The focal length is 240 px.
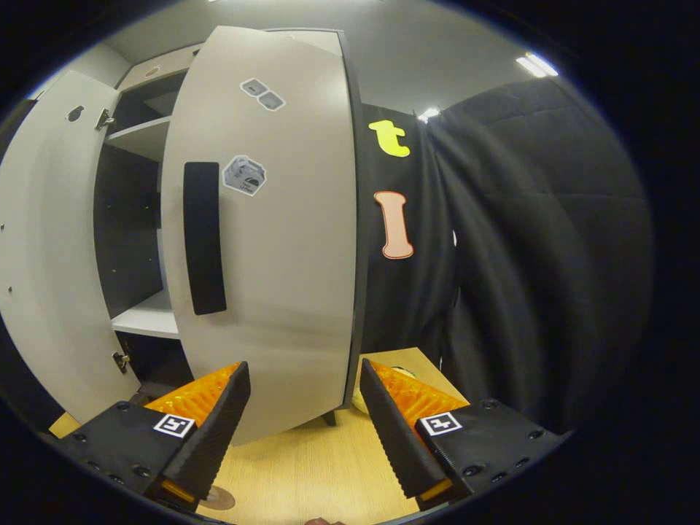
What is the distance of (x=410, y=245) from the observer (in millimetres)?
999

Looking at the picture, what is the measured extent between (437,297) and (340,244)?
85.3 cm

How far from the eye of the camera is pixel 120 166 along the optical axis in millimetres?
298

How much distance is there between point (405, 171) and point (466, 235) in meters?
0.438

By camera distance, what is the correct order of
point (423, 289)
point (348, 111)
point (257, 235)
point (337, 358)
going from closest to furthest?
point (257, 235) → point (348, 111) → point (337, 358) → point (423, 289)

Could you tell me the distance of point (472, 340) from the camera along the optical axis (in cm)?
87.8

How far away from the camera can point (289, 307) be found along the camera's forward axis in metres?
0.281

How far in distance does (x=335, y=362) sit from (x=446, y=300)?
2.723 ft

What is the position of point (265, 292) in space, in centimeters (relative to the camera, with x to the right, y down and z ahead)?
(-9.7, 3.9, 25.4)

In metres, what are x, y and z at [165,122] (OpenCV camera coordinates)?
(-0.314, -0.304, 0.244)

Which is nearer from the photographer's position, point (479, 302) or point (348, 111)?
point (348, 111)

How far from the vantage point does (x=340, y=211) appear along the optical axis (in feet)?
1.026

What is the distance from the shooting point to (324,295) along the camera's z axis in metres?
0.319

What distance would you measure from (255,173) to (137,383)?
24.43 inches

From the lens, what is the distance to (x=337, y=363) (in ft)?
1.194

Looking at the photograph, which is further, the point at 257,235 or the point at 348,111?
the point at 348,111

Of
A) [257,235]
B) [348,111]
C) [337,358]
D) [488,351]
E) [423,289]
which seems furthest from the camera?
[423,289]

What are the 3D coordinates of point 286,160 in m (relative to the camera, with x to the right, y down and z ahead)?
(-0.069, -0.140, 0.246)

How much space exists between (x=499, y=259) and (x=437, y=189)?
1.674ft

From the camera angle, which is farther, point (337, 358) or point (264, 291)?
point (337, 358)

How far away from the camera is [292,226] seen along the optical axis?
0.875 feet

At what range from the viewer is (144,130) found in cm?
23.8

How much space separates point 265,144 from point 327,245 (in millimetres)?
167
